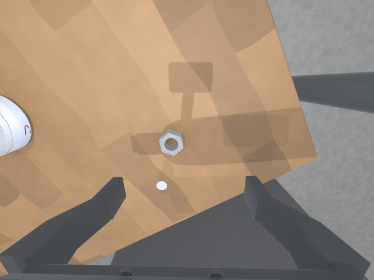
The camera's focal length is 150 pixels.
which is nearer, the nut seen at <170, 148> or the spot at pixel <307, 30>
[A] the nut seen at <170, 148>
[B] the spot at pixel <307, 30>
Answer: A
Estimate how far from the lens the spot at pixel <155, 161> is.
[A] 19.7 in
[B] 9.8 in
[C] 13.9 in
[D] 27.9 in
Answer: B
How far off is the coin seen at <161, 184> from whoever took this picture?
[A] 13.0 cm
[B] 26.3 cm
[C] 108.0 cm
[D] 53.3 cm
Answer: B
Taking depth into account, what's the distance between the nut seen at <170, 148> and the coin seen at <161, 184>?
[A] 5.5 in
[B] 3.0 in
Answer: B
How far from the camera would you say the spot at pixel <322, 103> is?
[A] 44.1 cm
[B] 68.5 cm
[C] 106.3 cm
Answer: A
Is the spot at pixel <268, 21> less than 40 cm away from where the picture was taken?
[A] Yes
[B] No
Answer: A
